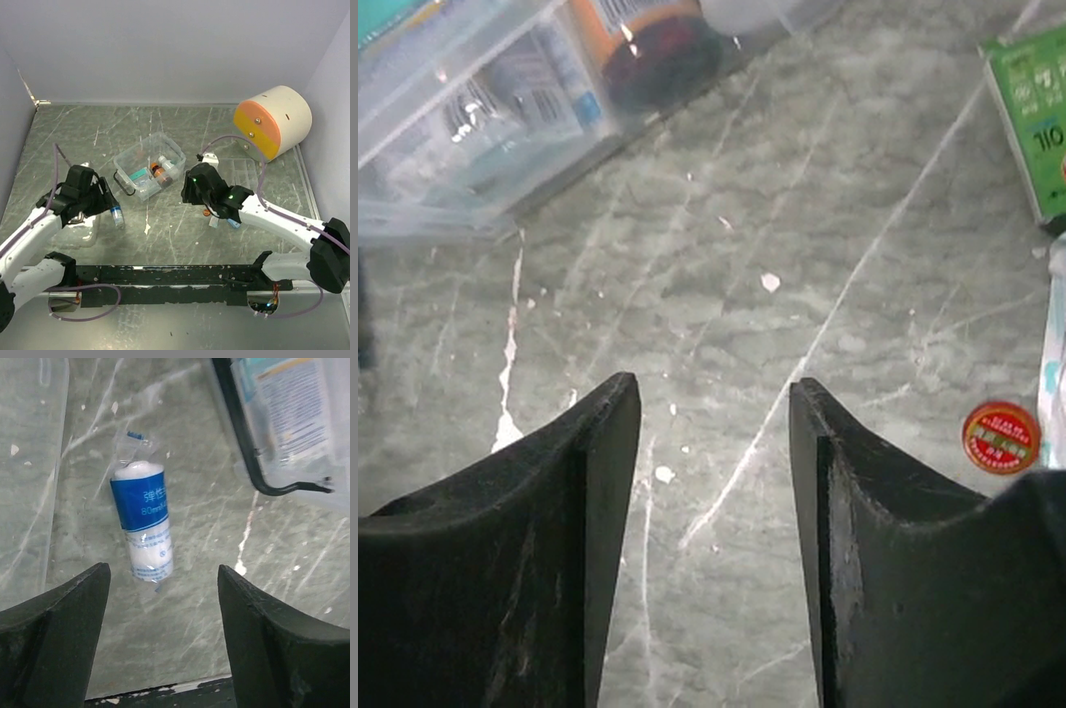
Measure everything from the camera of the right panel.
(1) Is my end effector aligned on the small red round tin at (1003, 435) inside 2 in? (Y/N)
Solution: N
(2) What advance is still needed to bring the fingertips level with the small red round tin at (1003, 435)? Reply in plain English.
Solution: 1.1 in more.
